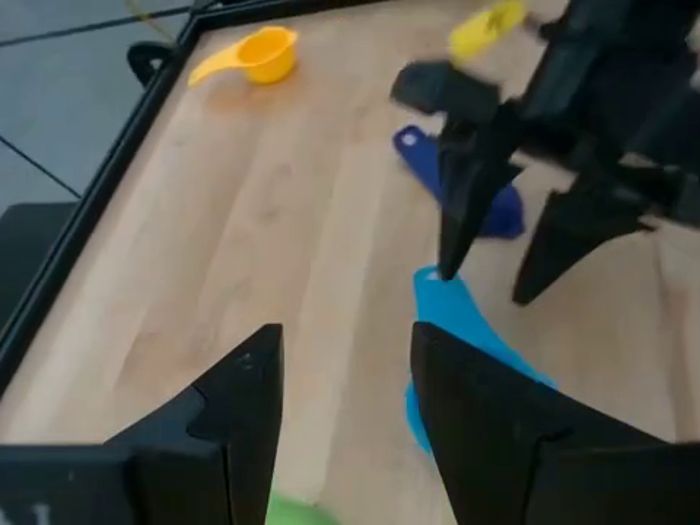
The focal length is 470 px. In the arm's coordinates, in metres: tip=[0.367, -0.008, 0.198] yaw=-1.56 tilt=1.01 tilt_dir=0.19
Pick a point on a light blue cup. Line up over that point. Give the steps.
Light blue cup: pixel (445, 306)
Spot straight below the gripper: (423, 504)
Error right in the image ≈ 0.031 m
Error up in the image ≈ 0.101 m
Image right, in the arm's axes = (cos(yaw), sin(yaw)) = (cos(-1.56), sin(-1.56)) = (0.011, -1.000)
Image up, in the arm's axes = (-sin(yaw), cos(yaw)) = (1.000, 0.011)
Move = error right × image right + error up × image up = 0.031 × (0.011, -1.000) + 0.101 × (1.000, 0.011) = (0.101, -0.030) m
Goal = tip + move = (0.367, -0.008) + (0.101, -0.030) = (0.468, -0.038) m
Length of the move = √(0.101² + (-0.030)²) = 0.105 m
Lined up to begin with (within 0.02 m)? 0.105 ≥ 0.02, so no
